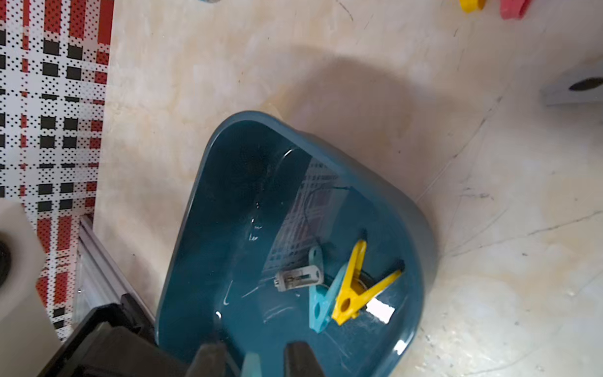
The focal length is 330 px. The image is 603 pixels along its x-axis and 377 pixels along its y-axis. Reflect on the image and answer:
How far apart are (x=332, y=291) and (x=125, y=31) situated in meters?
0.41

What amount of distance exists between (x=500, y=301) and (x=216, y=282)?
0.712 feet

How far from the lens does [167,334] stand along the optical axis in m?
0.29

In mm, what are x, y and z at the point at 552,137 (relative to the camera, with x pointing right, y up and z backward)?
(115, 23, -177)

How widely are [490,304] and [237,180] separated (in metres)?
0.17

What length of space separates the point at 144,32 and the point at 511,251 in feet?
1.38

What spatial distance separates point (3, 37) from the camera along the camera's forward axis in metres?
0.39

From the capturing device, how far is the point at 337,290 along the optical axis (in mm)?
231

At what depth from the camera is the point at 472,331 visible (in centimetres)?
20.0

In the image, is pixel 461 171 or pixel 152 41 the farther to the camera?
pixel 152 41

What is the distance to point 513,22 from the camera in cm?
18.2

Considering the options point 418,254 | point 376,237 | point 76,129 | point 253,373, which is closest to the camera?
point 253,373

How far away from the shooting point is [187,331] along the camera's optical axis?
0.993ft

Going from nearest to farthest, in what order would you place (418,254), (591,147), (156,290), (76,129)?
(418,254)
(591,147)
(156,290)
(76,129)

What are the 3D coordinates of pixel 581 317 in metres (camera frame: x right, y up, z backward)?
(0.125, -0.055, -0.175)

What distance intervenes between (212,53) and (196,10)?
5.3 cm

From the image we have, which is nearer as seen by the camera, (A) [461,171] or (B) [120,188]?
(A) [461,171]

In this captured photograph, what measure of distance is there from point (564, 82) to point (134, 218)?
1.464ft

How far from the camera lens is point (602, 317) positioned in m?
0.17

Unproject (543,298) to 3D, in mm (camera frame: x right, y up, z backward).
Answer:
(114, -50, -182)

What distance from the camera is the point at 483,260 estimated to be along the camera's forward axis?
7.69 inches

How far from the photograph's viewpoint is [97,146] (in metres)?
0.55

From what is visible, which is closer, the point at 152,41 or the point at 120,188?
the point at 152,41
